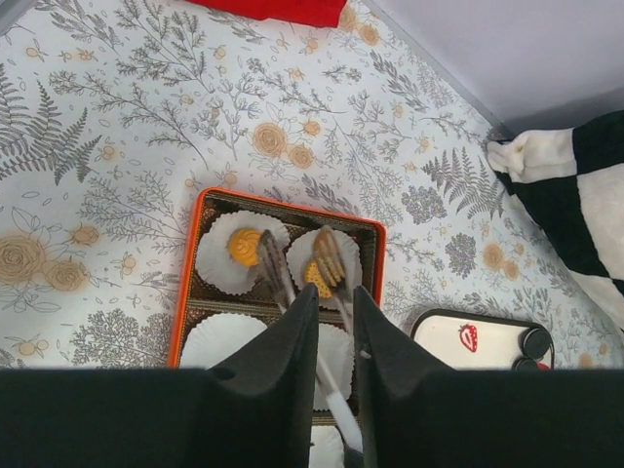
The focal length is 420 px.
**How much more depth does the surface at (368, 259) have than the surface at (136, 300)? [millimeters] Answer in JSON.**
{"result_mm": 65}

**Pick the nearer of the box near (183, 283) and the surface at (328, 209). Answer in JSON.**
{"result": "box near (183, 283)"}

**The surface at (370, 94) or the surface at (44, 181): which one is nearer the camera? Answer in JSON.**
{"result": "surface at (44, 181)"}

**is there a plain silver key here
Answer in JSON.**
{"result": false}

